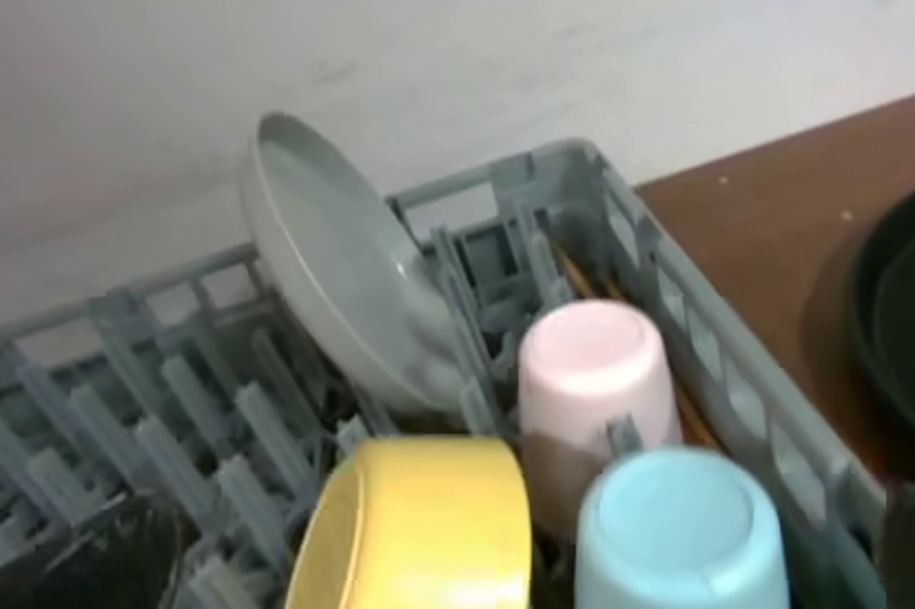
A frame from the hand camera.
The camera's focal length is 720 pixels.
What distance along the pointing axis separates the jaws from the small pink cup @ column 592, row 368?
~160 mm

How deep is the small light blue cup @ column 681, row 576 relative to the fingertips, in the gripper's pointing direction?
~64 mm

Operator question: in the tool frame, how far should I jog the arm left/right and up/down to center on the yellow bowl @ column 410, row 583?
Left by 34 mm and down by 98 mm

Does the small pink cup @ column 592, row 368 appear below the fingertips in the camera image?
No

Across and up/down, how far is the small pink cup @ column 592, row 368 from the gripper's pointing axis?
Right by 23 mm and down by 82 mm

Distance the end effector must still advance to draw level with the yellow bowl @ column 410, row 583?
~74 mm

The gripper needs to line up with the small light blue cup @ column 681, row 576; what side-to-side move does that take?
Right by 40 mm

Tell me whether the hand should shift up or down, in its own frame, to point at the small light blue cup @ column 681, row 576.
Down

